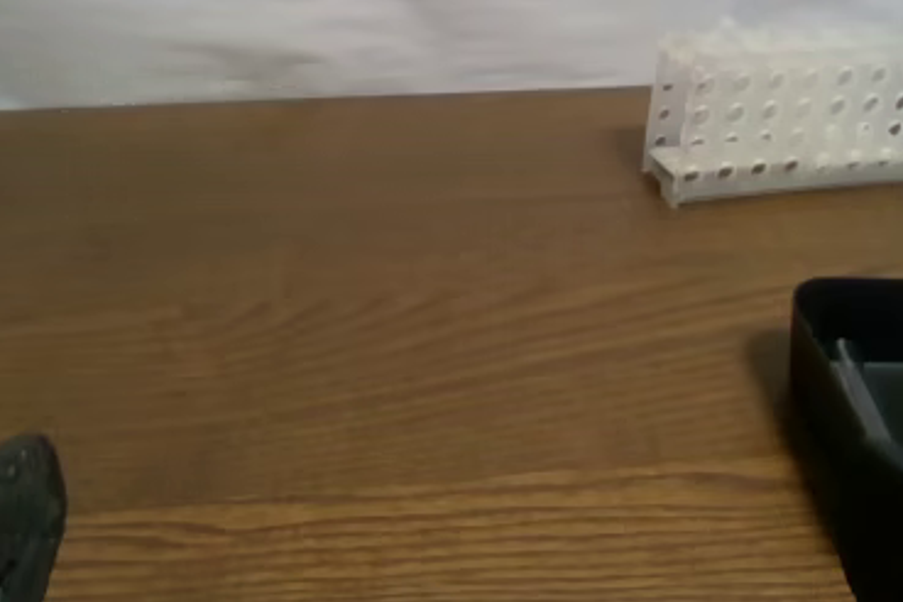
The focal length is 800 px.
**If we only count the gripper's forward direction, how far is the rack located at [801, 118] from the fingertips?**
38.4 cm

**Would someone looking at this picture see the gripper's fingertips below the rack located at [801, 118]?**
yes

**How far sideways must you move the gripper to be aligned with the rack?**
right 19.0 cm

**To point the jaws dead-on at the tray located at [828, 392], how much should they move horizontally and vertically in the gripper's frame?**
right 13.5 cm, down 12.6 cm

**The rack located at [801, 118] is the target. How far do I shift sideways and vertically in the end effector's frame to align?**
right 19.0 cm, down 9.8 cm

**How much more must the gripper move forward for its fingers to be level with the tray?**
17.1 cm

